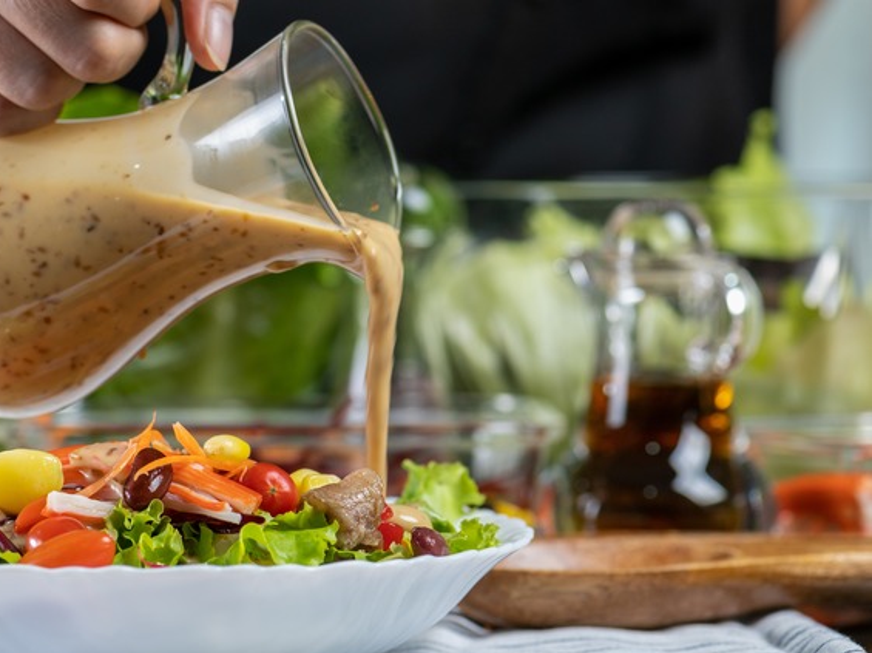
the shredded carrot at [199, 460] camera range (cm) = 68.5
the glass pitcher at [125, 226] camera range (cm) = 71.5
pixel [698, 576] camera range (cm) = 74.8
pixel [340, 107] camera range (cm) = 73.1
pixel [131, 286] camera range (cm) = 72.6
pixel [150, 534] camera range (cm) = 65.5
